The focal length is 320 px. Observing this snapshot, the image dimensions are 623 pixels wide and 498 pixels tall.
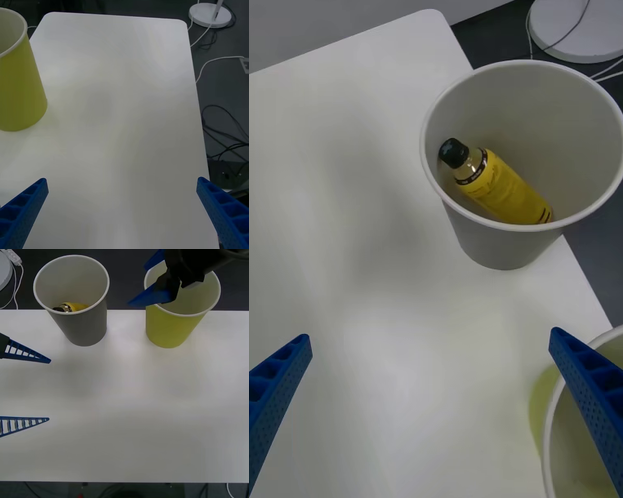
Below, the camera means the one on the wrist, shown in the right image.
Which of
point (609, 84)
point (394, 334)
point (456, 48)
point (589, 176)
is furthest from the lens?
point (609, 84)

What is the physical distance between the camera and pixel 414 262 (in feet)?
1.775

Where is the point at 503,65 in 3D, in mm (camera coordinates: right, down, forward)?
(76, -209, 362)

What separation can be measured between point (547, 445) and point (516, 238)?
179mm

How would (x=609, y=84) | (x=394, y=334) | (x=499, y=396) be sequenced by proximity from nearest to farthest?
(x=499, y=396)
(x=394, y=334)
(x=609, y=84)

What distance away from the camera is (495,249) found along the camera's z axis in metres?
0.389

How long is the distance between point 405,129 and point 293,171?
0.237 m

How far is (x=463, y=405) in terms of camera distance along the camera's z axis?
45.9 cm

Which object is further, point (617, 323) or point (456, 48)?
point (617, 323)

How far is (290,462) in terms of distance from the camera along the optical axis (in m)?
0.451

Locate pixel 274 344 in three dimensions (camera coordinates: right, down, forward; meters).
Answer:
(-0.261, 0.155, 0.513)

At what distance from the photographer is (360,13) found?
5.000 ft

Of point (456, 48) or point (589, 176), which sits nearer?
point (589, 176)

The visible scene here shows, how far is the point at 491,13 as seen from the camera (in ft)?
5.884

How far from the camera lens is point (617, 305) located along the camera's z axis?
3.917 ft

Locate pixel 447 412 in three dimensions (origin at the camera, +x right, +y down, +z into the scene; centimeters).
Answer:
(1.7, 23.4, 45.8)

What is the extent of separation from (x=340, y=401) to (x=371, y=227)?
0.285 metres

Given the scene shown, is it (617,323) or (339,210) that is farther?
(617,323)

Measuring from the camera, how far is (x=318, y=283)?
545mm

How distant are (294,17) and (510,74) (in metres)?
1.543

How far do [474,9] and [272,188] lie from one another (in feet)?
5.582

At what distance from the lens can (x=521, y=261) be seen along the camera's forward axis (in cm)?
45.9

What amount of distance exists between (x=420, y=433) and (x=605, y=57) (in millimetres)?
1835
